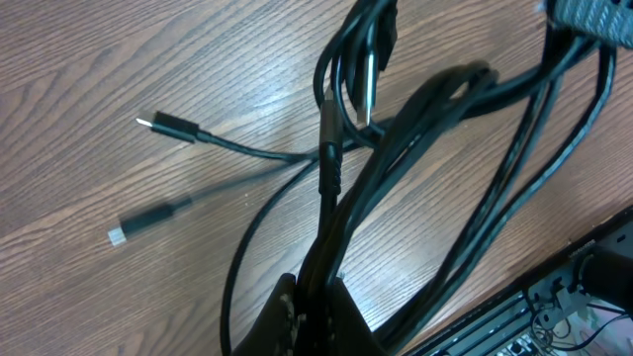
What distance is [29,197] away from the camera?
1.079 ft

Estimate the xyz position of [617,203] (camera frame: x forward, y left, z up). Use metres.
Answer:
(0.463, -0.436, -0.036)

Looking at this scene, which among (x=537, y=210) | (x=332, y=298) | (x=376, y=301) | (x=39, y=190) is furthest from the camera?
(x=537, y=210)

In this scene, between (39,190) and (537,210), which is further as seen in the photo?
(537,210)

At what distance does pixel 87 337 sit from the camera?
350 mm

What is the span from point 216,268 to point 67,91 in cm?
24.2

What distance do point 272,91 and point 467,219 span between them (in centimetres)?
29.7

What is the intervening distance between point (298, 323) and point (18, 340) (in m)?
0.427

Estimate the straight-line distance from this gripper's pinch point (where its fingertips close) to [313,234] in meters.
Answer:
0.292

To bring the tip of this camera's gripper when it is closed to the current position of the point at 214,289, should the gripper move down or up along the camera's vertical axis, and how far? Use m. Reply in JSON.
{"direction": "down", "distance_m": 0.094}

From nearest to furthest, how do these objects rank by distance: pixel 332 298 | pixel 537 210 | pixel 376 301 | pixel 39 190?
1. pixel 332 298
2. pixel 39 190
3. pixel 376 301
4. pixel 537 210

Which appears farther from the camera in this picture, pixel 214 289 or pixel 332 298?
pixel 214 289

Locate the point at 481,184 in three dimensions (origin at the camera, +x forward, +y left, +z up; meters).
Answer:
(0.420, -0.215, -0.008)

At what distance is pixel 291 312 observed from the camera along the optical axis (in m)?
0.075

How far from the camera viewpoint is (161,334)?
0.363 m

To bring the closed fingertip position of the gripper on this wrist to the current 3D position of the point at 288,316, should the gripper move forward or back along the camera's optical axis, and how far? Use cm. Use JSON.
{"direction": "back", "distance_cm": 2.3}

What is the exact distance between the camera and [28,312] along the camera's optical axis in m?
0.338

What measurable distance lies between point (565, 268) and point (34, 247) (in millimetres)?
631

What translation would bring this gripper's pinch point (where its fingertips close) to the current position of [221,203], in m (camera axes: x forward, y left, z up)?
(0.268, 0.108, 0.006)

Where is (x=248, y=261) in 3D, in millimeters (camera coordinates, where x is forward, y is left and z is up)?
(374, 80, -97)

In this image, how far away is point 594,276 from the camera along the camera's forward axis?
0.390 metres

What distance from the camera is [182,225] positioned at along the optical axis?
358mm

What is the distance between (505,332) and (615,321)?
13.3 centimetres

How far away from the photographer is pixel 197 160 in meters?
0.355

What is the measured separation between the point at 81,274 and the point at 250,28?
325mm

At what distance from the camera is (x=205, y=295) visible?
1.209 ft

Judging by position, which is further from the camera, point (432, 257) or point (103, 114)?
point (432, 257)
